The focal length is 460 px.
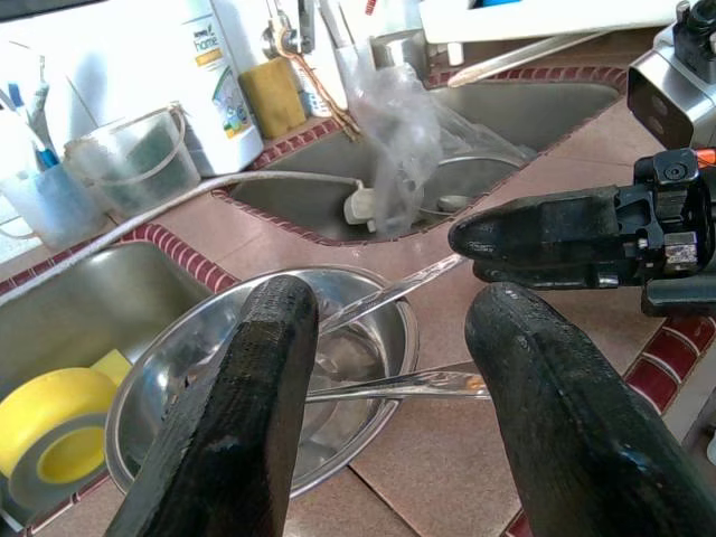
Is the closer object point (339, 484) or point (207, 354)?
point (339, 484)

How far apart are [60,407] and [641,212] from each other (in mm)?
428

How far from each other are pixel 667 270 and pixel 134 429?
22.5 cm

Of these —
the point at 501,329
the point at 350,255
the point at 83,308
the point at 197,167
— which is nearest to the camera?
the point at 501,329

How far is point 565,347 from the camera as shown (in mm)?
72

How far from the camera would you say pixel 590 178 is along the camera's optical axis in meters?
0.306

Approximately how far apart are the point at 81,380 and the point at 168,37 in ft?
1.106

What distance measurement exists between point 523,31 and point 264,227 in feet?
1.343

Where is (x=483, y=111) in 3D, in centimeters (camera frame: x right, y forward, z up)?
(17.1, 61.9, 21.4)

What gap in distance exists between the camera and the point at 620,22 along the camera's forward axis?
18.08 inches

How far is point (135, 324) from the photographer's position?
49.8 cm

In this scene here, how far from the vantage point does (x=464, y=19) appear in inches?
23.48

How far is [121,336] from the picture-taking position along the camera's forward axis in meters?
0.496

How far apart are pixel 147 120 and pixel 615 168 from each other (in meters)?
0.425

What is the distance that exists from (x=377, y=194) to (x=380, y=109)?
132mm

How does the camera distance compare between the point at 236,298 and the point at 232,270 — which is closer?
the point at 236,298

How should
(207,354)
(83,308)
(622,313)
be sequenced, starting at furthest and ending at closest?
(83,308) → (207,354) → (622,313)

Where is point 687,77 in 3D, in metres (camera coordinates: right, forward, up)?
(0.122, 0.166, 0.070)

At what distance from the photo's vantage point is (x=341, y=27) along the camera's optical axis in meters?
0.596

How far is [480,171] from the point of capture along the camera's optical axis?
604mm

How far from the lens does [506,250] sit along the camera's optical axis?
18.4cm

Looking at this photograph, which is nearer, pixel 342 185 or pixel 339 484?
pixel 339 484

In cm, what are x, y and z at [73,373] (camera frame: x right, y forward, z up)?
(-25.4, 39.7, -9.4)
